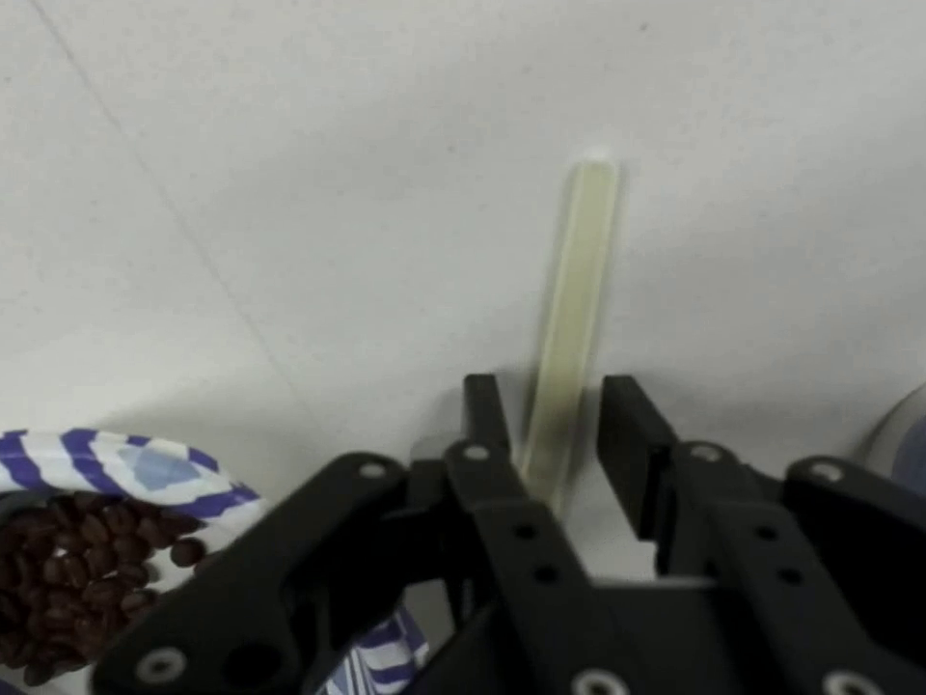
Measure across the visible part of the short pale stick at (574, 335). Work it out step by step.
True size ≈ 1.4 cm
Opposite edges: (540, 329), (596, 339)
Size in pixels = √((596 − 540)² + (339 − 329)²) = 57 px
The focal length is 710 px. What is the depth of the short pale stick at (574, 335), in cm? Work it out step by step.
Distance = focal length × true size / size in pixels = 710 × 1.4 / 57 = 17.4 cm
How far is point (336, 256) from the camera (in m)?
0.162
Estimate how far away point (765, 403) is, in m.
0.176
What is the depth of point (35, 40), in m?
0.144
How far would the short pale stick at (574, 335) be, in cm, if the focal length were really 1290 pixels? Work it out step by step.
Distance = focal length × true size / size in pixels = 1290 × 1.4 / 57 = 31.7 cm
